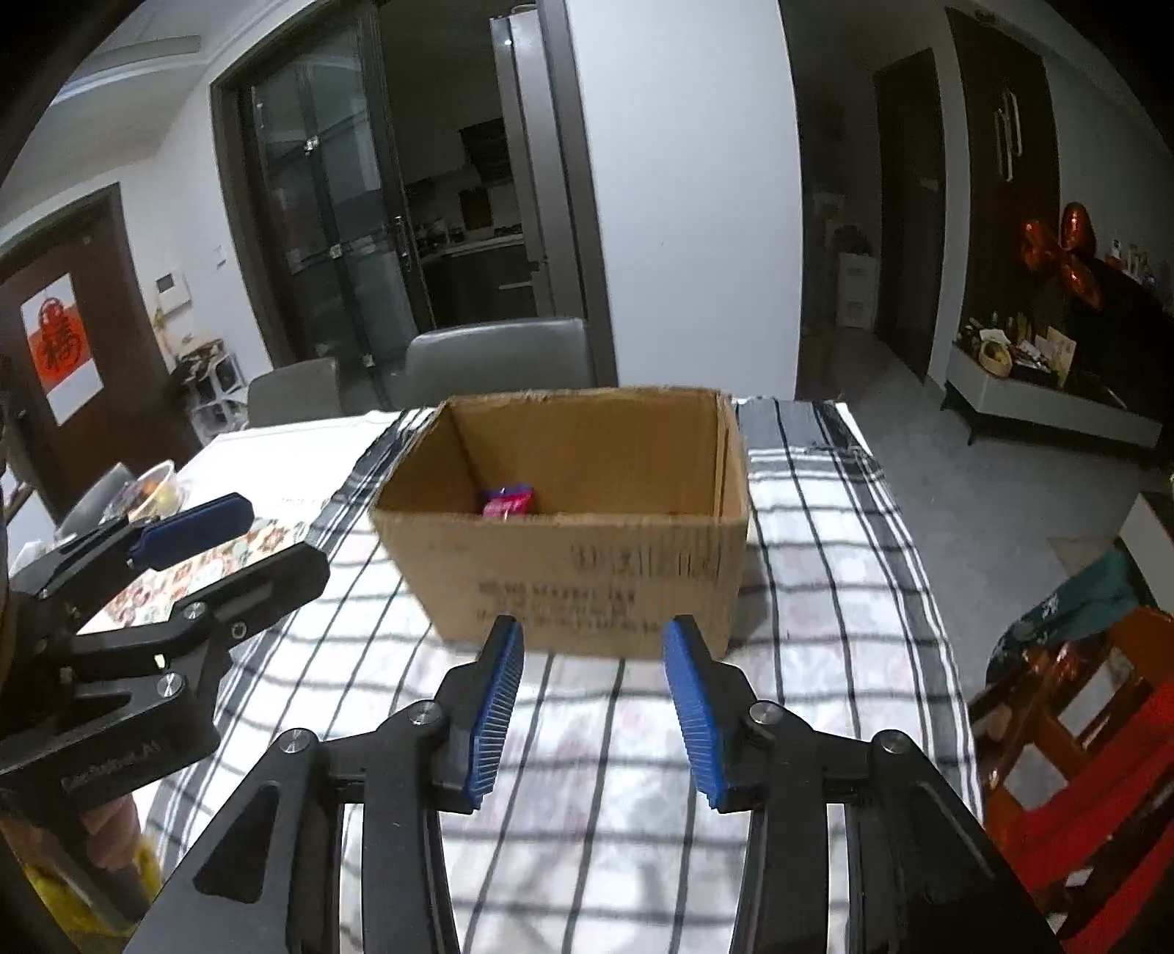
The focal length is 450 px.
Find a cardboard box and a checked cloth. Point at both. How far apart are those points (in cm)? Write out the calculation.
Cardboard box: pixel (633, 531), depth ~ 23.3 cm
Checked cloth: pixel (593, 846), depth ~ 22.5 cm
Gap across the image ~ 20.1 cm
Depth gap = 23.3 - 22.5 = 0.8 cm
Total distance = sqrt(gap across the image**2 + depth gap**2) = sqrt(20.1**2 + 0.8**2) = 20.1 cm
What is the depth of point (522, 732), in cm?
29.6
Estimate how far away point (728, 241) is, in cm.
110.4
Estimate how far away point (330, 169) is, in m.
1.15
